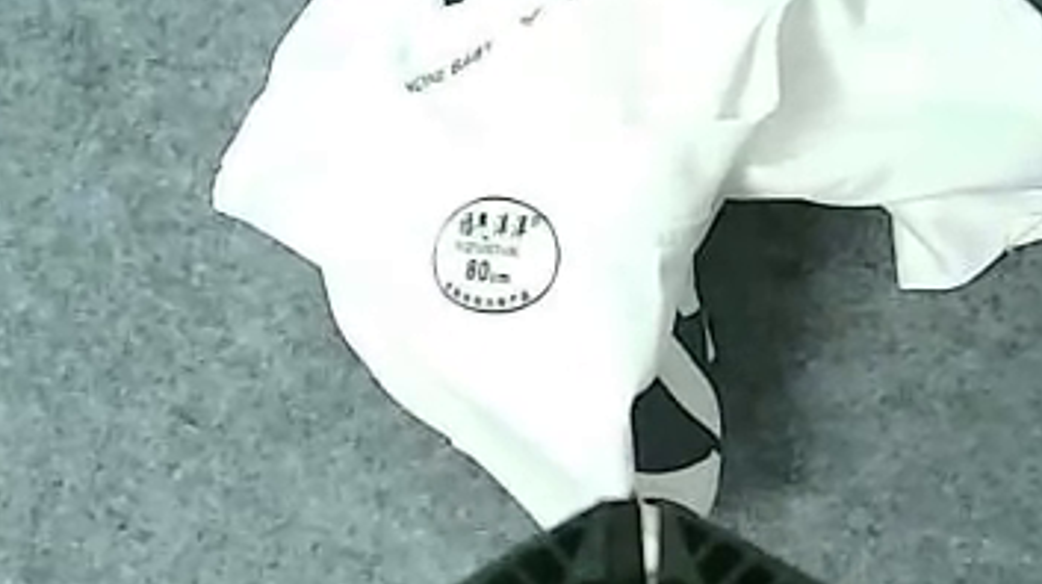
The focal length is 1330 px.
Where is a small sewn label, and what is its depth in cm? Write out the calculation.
Position in the image: (497, 246)
Endpoints: (497, 199), (497, 311)
Span in the image = 311 - 199 = 112 px
Real span ~ 2.1 cm
Depth = focal length * real span / span in the image = 1330 * 2.1 / 112 = 24.9 cm
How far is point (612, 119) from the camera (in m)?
0.244
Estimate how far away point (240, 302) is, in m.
0.338
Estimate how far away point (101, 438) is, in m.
0.343
